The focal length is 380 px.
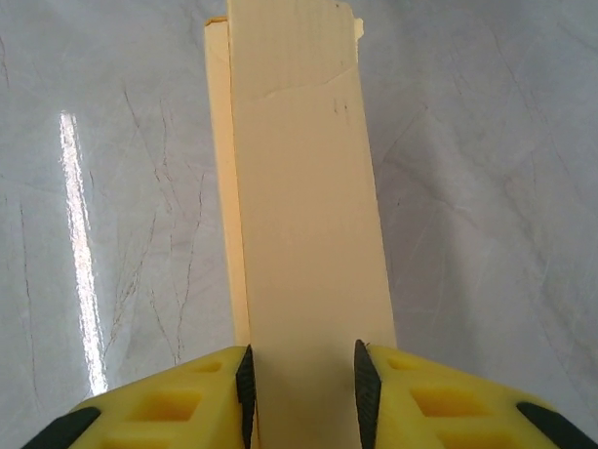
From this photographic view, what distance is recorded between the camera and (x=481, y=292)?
210 mm

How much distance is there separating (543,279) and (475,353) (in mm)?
58

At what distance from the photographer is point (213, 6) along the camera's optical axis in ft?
0.75

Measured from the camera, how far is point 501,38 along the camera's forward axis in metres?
0.24

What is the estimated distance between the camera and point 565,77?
234mm

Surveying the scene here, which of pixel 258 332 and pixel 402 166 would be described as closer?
pixel 258 332

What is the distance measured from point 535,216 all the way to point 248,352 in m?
0.20

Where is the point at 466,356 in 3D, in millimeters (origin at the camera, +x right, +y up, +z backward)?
(90, -71, -204)

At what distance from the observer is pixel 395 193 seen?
216 millimetres

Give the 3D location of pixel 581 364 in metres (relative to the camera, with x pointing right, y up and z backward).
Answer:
(0.154, -0.076, -0.207)

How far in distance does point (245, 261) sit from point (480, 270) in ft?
0.54

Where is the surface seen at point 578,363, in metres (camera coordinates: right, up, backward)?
(0.152, -0.076, -0.207)

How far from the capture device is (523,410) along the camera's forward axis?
6.0cm

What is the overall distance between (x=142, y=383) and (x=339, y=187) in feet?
0.21

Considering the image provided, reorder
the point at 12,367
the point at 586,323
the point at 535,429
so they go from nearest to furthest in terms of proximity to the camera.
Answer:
the point at 535,429
the point at 12,367
the point at 586,323

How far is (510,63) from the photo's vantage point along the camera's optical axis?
9.20 inches

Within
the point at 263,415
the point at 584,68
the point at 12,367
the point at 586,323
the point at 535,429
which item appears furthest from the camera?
the point at 584,68

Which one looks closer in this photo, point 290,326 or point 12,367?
point 290,326

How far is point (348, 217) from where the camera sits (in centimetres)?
10.2

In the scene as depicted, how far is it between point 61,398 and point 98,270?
64 millimetres

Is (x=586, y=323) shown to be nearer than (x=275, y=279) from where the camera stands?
No

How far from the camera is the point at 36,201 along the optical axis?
203 mm

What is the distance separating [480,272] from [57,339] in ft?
0.74
